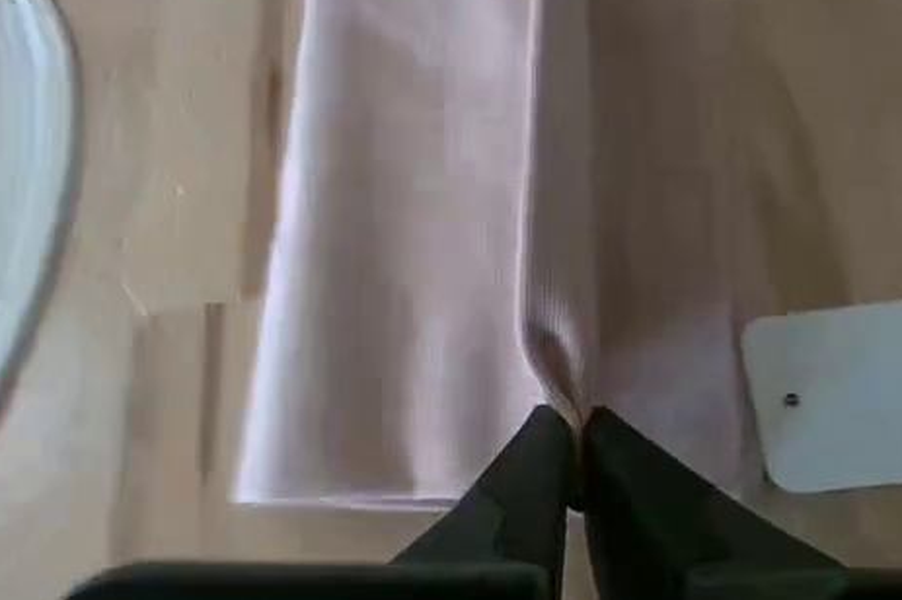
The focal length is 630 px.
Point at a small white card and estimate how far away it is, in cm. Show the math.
Position in the image: (889, 390)
Endpoints: (880, 304), (901, 484)
Size in the image = sqrt((901 - 880)**2 + (484 - 304)**2) = 181 px
Real size ~ 3.8 cm
Depth = focal length * real size / size in the image = 630 * 3.8 / 181 = 13.2 cm
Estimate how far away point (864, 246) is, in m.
0.141
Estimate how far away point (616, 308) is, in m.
0.146
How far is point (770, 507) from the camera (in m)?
0.128
